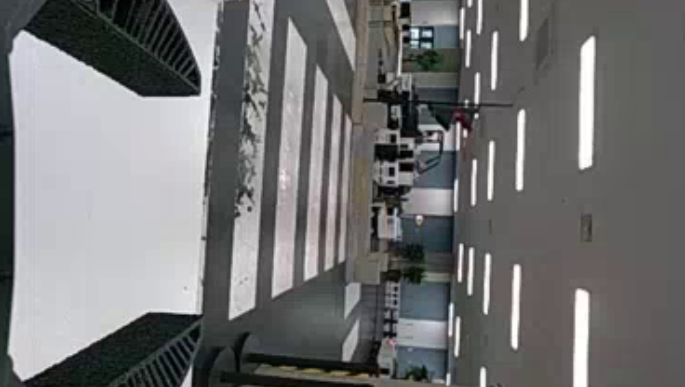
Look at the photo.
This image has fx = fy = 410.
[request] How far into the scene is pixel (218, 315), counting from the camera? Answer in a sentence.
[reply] As far as I can tell, pixel (218, 315) is 2.28m from the camera.
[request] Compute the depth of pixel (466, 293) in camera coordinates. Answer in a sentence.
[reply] From the viewpoint of this photo, pixel (466, 293) is 10.77m away.
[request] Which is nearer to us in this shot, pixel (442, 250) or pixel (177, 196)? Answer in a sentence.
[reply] Out of pixel (442, 250) and pixel (177, 196), closest to the camera is pixel (177, 196).
